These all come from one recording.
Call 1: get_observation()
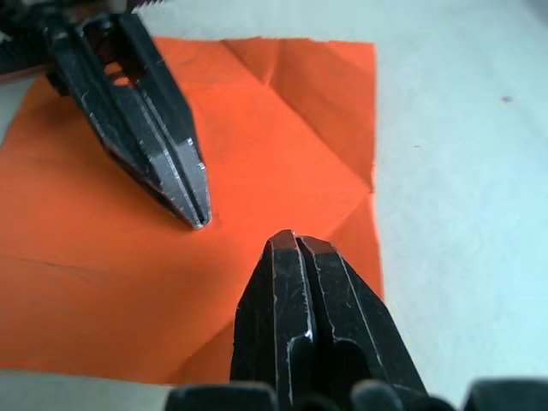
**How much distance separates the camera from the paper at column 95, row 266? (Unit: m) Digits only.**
0.114

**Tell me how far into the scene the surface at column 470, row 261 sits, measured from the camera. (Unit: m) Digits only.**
0.133

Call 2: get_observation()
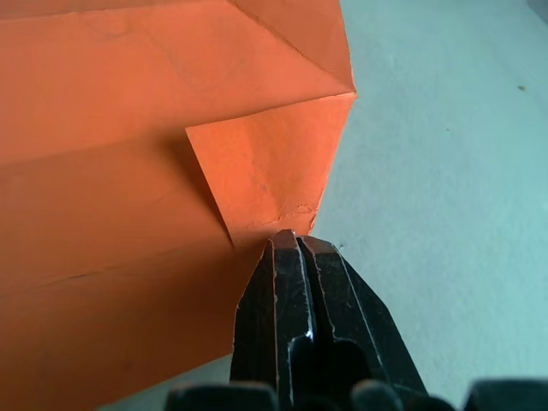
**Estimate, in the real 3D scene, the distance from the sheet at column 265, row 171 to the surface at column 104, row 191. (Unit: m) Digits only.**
0.050

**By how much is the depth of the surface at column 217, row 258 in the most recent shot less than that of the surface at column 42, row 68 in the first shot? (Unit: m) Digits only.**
0.025

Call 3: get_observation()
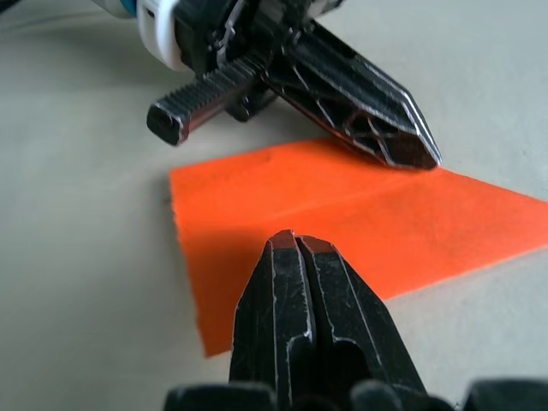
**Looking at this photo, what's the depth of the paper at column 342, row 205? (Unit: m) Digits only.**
0.128

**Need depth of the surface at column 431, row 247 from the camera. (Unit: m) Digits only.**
0.117

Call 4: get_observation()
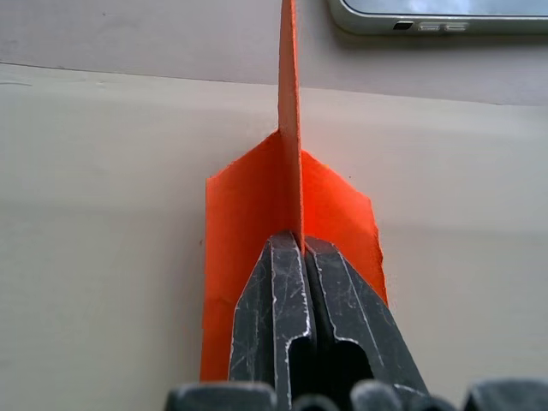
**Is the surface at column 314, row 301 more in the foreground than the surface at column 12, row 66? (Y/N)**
Y

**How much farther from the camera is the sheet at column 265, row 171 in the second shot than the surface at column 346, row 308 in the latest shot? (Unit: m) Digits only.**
0.047

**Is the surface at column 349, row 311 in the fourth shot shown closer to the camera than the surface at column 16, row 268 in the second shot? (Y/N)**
Y

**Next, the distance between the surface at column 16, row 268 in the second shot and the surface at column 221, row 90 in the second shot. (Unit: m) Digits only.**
0.085

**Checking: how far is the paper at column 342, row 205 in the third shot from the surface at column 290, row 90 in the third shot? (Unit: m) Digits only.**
0.050

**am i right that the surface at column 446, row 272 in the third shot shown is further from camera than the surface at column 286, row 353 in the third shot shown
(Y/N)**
Y

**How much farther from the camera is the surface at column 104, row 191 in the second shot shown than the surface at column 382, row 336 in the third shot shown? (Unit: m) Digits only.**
0.040

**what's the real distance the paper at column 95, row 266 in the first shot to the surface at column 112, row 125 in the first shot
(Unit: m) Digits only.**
0.048

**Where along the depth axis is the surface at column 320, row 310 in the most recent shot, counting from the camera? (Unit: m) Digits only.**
0.063

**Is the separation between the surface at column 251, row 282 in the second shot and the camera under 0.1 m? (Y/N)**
Y

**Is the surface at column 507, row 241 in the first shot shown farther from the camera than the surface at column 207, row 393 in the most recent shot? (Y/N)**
Y

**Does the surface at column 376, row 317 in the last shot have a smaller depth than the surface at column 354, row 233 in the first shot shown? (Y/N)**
Y

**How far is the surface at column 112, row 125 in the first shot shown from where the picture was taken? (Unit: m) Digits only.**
0.109

